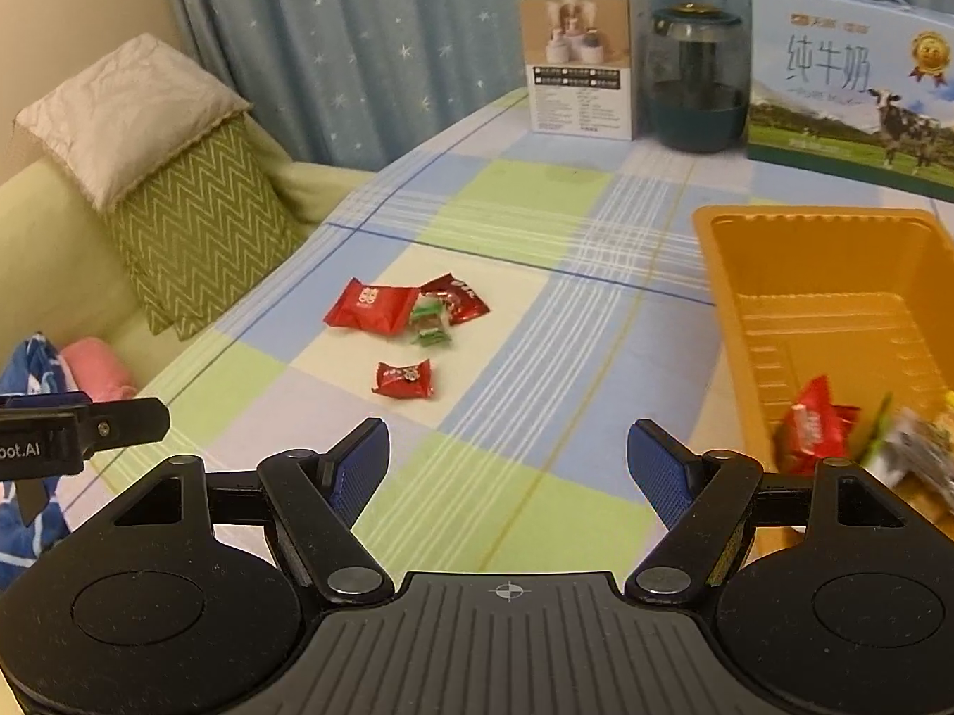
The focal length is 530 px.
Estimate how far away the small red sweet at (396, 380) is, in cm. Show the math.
Real span ≈ 3.9 cm
Endpoints: (375, 382), (432, 379)
Span in pixels = √((432 − 375)² + (382 − 379)²) = 57 px
Depth = focal length × real span / span in pixels = 530 × 3.9 / 57 = 36.3 cm
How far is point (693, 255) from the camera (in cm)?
42.5
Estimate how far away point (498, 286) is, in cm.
43.2
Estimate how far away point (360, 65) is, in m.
1.065
